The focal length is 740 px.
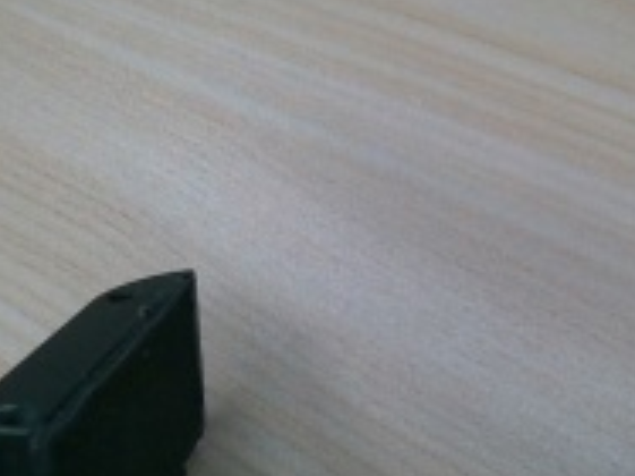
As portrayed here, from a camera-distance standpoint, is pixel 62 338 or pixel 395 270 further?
pixel 395 270

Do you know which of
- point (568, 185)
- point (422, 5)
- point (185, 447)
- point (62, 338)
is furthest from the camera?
point (422, 5)

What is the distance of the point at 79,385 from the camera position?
0.065 metres

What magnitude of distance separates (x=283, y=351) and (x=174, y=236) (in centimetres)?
2.8

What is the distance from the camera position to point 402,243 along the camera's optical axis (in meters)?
0.119

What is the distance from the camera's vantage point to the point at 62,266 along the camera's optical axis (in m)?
0.124

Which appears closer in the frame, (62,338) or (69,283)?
(62,338)

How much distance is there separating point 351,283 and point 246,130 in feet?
0.117

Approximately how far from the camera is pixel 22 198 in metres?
0.132

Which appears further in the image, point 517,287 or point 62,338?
point 517,287

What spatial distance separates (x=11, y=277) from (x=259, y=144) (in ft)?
0.148

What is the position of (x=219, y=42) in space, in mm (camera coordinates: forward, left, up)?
(145, 18, 37)

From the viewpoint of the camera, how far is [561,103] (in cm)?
12.9

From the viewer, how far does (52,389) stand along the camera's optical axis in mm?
64

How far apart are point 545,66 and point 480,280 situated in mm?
46

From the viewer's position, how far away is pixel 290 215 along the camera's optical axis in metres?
0.124

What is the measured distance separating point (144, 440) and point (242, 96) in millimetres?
78

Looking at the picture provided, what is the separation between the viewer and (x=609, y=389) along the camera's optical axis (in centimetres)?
10.3

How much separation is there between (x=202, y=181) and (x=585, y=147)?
0.066 meters

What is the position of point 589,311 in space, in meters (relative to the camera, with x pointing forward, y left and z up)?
(0.109, -0.042, -0.011)

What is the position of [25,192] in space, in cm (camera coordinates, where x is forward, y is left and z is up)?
(13.2, 4.9, 0.8)

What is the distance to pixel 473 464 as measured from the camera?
101 mm

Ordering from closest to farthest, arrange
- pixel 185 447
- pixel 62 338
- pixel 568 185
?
pixel 62 338 < pixel 185 447 < pixel 568 185
